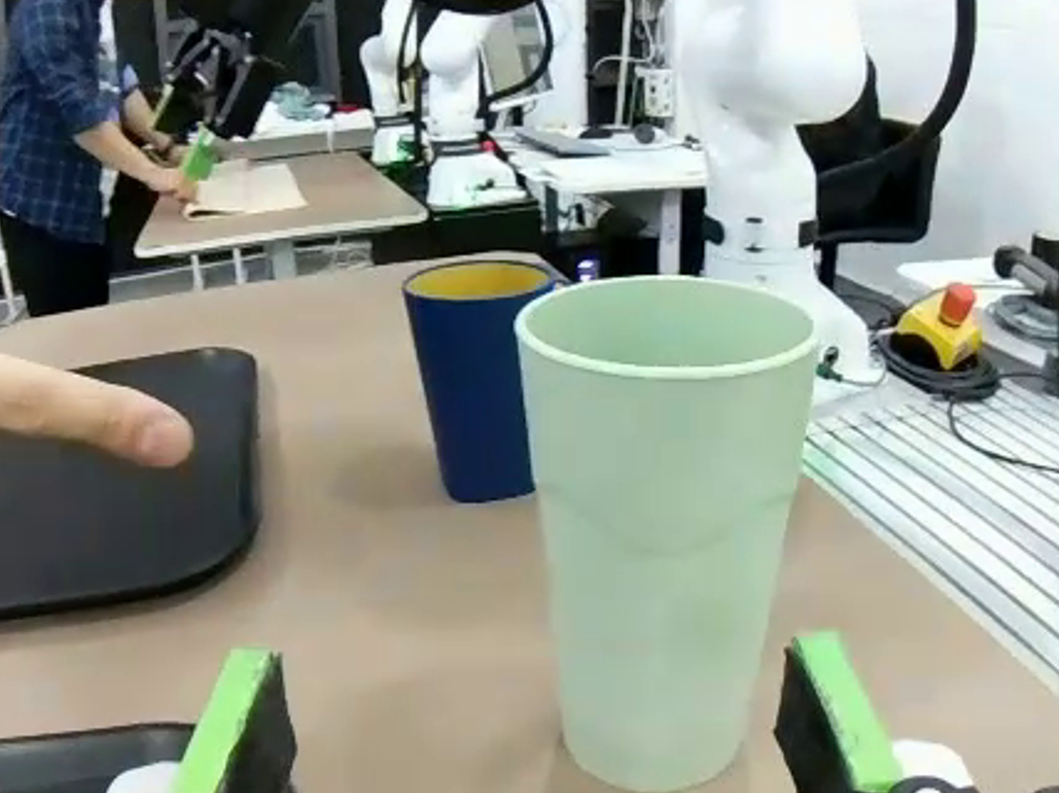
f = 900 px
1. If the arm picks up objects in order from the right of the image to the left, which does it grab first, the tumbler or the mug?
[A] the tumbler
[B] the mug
[A]
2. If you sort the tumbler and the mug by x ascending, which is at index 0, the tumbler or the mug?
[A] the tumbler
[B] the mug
[B]
